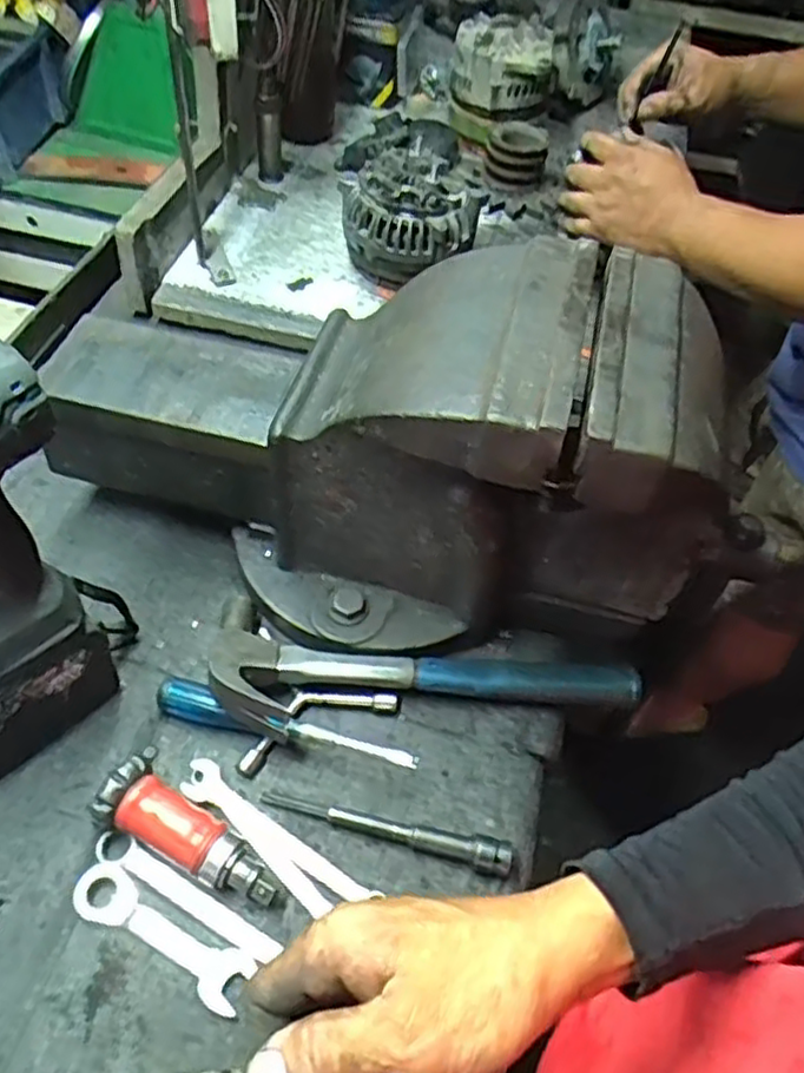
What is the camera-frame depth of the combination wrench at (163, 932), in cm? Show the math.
Opposite edges: (72, 894), (234, 1008)
True size across the view ≈ 12.6 cm
Size in pixels = √((234 - 72)² + (1008 - 894)²) = 198 px
Focal length ≈ 780 px
Distance from the camera = focal length × true size / size in pixels = 780 × 12.6 / 198 = 49.6 cm
